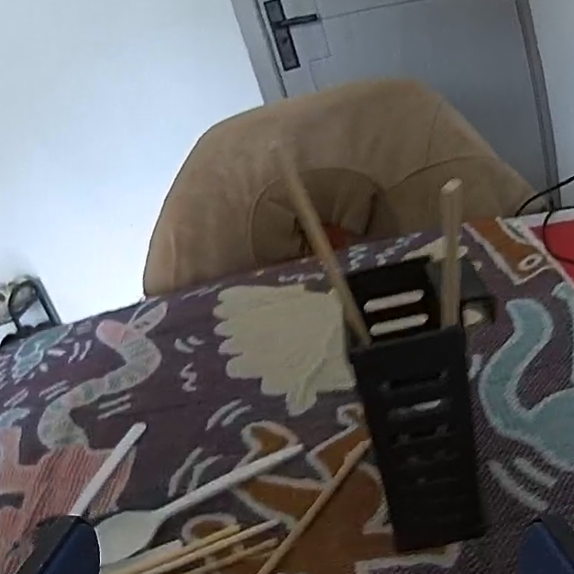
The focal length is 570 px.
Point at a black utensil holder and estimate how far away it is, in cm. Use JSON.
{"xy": [413, 376], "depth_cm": 21.7}
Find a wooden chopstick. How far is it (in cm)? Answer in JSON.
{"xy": [351, 463], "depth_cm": 33.8}
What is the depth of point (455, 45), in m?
1.510
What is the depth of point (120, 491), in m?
0.376
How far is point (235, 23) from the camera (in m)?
1.494
